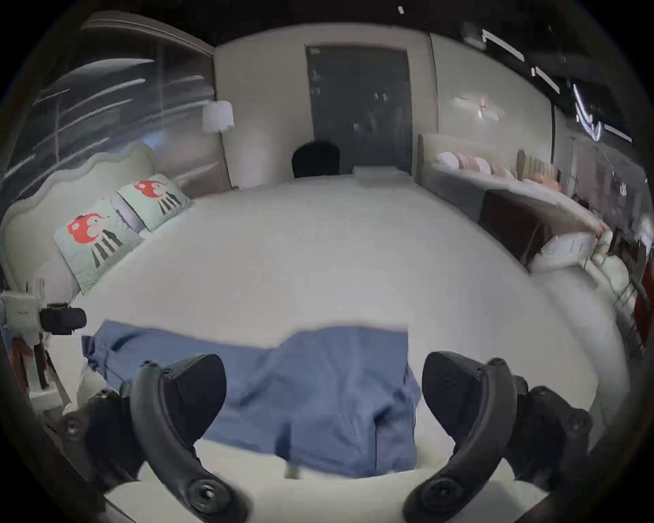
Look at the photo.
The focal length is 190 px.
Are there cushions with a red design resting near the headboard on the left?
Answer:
Yes, there are.
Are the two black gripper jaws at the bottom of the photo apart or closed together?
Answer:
The two gripper jaws are apart.
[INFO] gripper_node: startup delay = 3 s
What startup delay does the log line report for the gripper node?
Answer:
The log line reports a startup delay of 3 s.
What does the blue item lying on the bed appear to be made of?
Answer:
Fabric
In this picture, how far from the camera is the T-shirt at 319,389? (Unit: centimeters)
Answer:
19.0
